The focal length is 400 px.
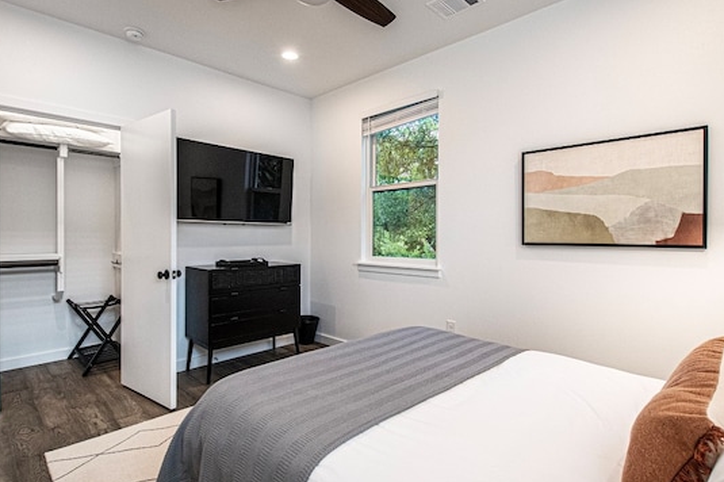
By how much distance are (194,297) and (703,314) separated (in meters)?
3.53

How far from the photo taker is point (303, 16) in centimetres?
284

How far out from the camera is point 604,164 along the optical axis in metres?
2.48

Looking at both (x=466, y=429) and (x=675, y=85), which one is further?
(x=675, y=85)

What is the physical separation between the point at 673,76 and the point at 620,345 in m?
1.59

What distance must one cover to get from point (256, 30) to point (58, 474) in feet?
10.0

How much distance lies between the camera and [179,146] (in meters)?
3.36

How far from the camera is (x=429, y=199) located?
3588mm

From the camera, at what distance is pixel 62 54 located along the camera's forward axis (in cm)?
291

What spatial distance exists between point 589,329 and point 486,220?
3.36 ft

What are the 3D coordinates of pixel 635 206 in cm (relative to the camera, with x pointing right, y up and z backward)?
(161, 20, -237)

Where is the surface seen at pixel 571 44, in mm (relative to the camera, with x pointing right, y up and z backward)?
(1377, 1292, -2653)

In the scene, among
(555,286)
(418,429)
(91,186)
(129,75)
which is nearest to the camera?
(418,429)

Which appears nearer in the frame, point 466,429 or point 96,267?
point 466,429

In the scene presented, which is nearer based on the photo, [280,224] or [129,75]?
[129,75]

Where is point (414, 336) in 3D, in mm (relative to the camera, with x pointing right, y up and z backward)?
(302, -549, -2294)

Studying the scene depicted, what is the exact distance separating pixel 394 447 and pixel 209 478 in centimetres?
71

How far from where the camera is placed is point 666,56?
231 cm

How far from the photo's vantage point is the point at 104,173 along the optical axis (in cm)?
416

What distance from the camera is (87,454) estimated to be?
86.4 inches

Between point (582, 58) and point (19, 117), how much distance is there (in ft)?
14.6

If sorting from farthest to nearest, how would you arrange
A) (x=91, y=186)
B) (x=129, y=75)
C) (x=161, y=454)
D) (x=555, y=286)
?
(x=91, y=186)
(x=129, y=75)
(x=555, y=286)
(x=161, y=454)

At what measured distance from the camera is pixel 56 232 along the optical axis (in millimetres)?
3844
